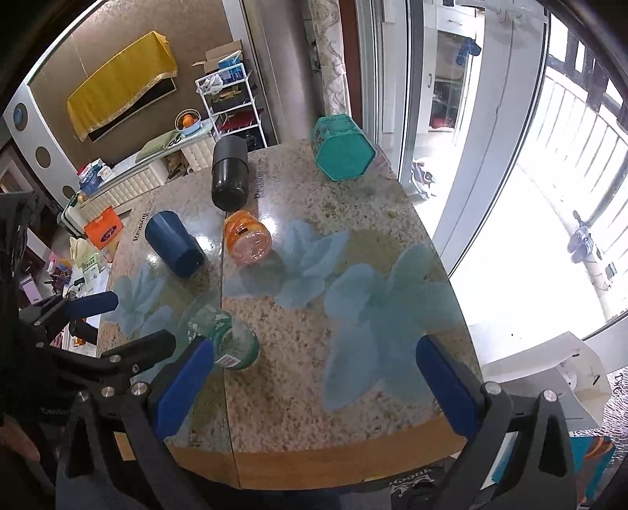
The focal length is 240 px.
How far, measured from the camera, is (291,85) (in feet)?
3.992

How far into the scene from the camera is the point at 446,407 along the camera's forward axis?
74mm

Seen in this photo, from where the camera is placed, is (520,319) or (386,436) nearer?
(386,436)

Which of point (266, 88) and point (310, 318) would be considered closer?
point (310, 318)

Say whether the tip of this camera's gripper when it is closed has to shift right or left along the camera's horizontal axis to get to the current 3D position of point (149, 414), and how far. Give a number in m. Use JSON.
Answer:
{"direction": "left", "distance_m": 0.059}

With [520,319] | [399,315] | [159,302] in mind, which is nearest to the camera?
[399,315]

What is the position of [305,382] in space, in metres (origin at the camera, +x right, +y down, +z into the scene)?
(-0.014, 0.138, 0.267)

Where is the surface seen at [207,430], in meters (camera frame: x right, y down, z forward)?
(-0.146, 0.217, 0.242)

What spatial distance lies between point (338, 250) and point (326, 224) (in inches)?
2.12

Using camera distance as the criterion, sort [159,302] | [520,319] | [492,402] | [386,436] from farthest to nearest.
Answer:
[520,319] → [159,302] → [386,436] → [492,402]

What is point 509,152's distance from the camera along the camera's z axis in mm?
385

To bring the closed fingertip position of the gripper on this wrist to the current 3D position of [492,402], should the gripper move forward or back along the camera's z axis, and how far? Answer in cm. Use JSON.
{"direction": "back", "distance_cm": 7.3}

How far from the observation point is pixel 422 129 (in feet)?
4.852

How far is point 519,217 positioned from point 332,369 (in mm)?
622

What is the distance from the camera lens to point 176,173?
1.703 m

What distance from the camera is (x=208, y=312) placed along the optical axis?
0.756 ft

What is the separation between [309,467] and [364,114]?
1.784 m

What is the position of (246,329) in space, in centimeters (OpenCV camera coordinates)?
(-8.1, 7.1, 26.2)

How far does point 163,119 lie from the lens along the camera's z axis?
1446mm

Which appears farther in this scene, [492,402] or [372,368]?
[372,368]

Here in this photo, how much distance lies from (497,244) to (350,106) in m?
1.249

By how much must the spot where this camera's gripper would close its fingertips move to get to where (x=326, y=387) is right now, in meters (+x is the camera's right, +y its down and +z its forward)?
(0.010, 0.106, 0.132)

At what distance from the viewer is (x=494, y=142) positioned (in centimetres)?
42.0

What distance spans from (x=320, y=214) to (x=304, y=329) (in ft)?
0.632

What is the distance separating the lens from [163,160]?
1.598 meters

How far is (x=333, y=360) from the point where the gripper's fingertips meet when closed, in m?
0.167

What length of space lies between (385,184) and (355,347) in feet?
0.965
